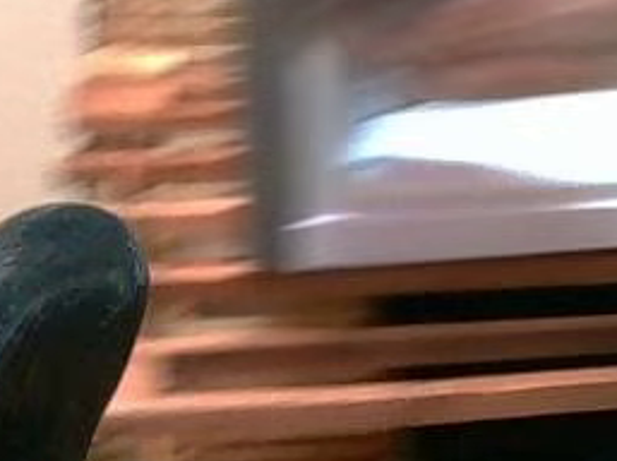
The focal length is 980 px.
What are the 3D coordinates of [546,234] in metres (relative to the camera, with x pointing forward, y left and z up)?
(0.409, -0.101, -0.001)

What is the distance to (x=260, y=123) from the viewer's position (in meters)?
0.36

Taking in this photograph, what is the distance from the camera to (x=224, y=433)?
352mm

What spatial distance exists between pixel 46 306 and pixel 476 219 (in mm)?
338

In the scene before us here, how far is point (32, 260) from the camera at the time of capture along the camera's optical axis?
81 mm

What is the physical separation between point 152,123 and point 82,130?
0.154 ft

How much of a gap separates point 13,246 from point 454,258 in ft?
1.11

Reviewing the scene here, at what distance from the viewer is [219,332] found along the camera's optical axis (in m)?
0.38

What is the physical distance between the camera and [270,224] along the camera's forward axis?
38.6cm

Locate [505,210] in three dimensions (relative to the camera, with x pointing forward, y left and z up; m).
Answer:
(0.404, -0.082, 0.009)

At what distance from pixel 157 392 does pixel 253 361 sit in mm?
40

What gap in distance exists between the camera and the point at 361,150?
384 millimetres

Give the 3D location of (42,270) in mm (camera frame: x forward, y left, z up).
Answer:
(80, 22, -3)

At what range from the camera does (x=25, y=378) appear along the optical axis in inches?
2.92

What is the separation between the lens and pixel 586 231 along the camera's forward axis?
0.41 m

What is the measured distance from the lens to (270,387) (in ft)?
1.25

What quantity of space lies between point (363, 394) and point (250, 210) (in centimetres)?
8.4
